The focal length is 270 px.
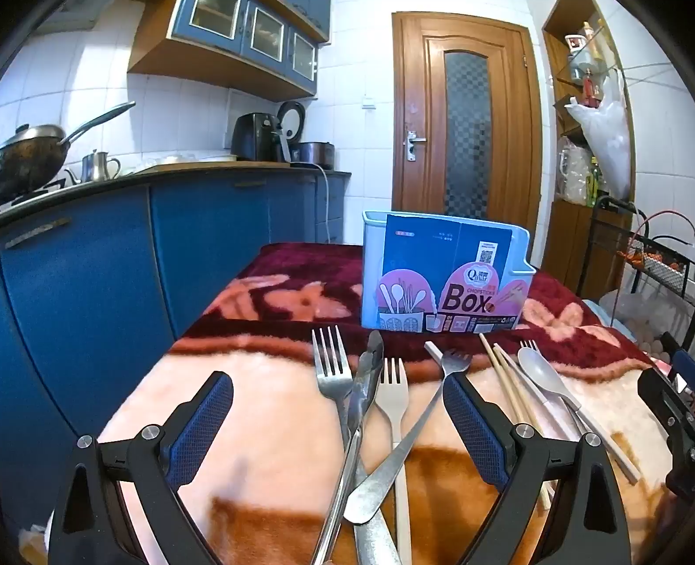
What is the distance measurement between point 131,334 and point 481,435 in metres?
0.67

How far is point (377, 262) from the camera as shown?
0.24 m

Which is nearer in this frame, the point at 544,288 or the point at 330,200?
the point at 544,288

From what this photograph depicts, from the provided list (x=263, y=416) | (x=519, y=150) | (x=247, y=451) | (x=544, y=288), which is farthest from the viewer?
(x=519, y=150)

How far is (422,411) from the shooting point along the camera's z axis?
0.16 m

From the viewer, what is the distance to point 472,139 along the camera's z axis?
4.029 ft

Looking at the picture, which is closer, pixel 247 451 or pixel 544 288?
pixel 247 451

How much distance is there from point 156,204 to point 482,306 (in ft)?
2.12

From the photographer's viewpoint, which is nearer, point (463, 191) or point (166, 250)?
point (166, 250)

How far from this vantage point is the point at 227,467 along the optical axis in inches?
4.53

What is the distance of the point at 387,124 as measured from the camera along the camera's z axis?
1.36m

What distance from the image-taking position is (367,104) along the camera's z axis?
1.35 meters

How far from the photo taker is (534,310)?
321 mm

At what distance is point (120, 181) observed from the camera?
368 mm

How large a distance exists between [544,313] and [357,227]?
4.586ft

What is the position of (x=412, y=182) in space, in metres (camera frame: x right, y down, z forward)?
(0.364, -0.562, 1.421)

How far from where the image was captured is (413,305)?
0.805 feet

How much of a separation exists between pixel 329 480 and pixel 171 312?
639 mm

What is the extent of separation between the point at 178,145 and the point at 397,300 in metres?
1.24

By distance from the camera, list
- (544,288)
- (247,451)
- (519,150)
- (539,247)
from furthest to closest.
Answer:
(539,247) > (519,150) > (544,288) > (247,451)

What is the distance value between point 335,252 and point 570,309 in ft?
1.41

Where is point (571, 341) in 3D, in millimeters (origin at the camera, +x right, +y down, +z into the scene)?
(262, 63, 230)

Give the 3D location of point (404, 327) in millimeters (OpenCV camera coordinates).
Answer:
(56, 44, 260)
